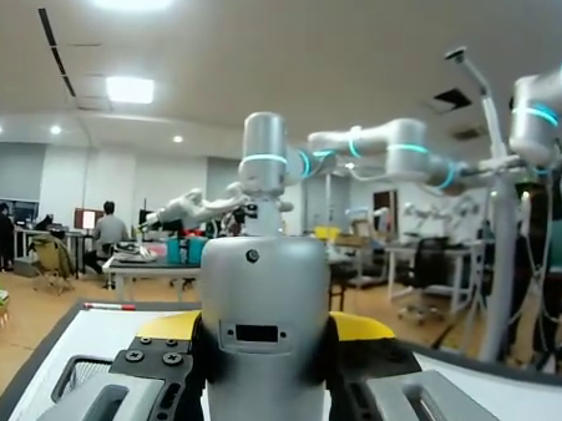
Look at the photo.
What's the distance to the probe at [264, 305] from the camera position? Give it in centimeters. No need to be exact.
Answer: 8 centimeters
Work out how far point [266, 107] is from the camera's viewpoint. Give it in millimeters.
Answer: 3417 millimeters
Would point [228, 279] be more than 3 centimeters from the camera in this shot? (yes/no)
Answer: Yes
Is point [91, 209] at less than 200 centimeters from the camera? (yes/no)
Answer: No
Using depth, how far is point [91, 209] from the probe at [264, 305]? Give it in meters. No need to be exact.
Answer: 4.95 meters
